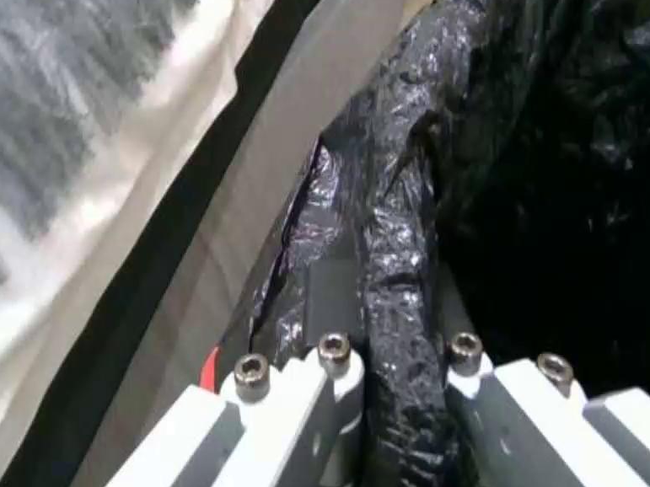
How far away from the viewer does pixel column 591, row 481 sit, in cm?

5.9 cm.

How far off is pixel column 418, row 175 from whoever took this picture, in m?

0.111 m.

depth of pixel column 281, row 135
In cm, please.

67.8 cm.

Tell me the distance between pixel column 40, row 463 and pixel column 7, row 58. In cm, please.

22.2 cm.

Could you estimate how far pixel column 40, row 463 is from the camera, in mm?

313 mm.

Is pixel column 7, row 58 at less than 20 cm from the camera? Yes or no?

No.

